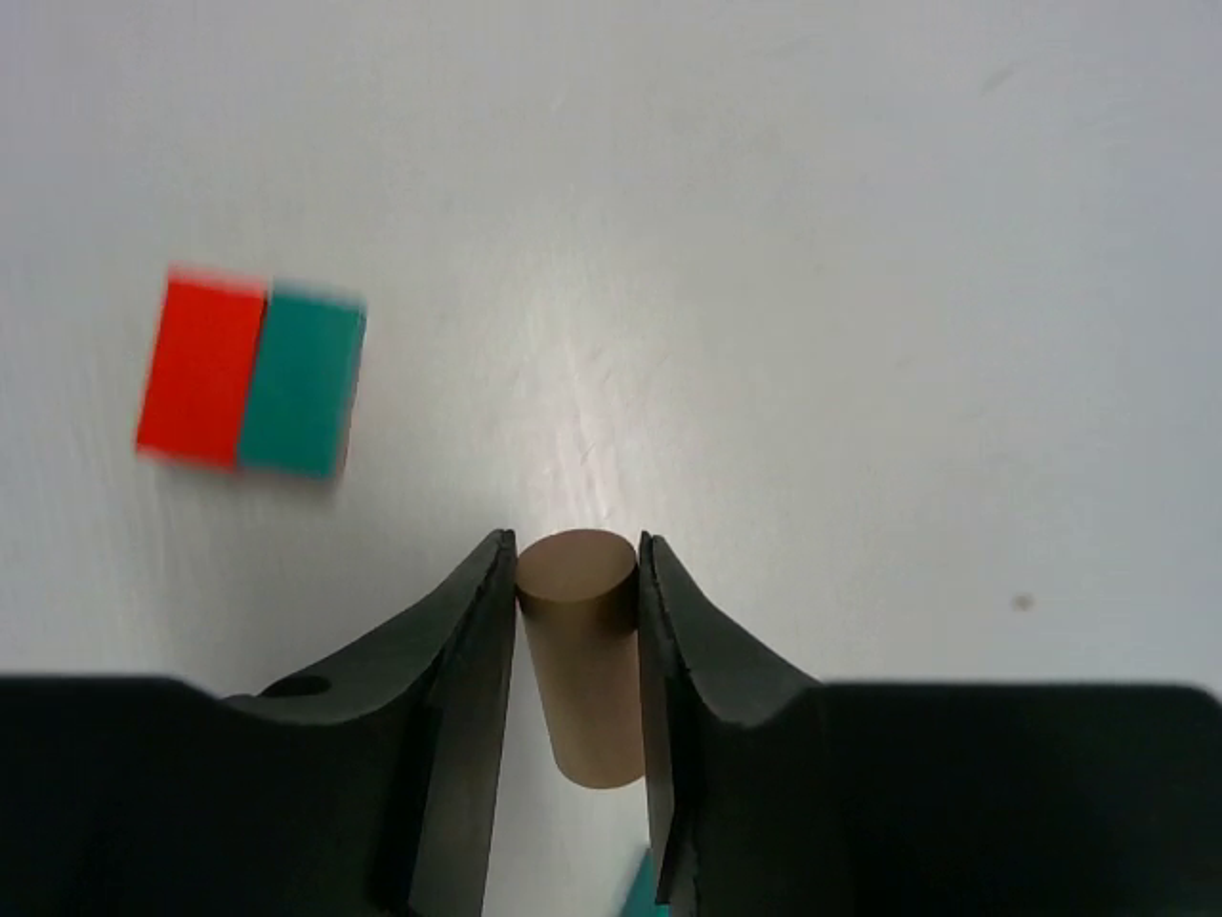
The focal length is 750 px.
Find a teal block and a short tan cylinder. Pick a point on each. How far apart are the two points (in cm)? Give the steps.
Teal block: pixel (298, 402), depth ≈ 20.8 cm
Short tan cylinder: pixel (575, 574), depth ≈ 13.9 cm
Gap in the image plane ≈ 8.9 cm
Depth gap = 20.8 - 13.9 = 6.9 cm
Distance = √(gap in the image plane² + depth gap²) = √(8.9² + 6.9²) = 11.3 cm
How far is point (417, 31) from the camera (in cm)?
26.0
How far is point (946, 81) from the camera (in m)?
0.305
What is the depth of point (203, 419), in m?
0.203
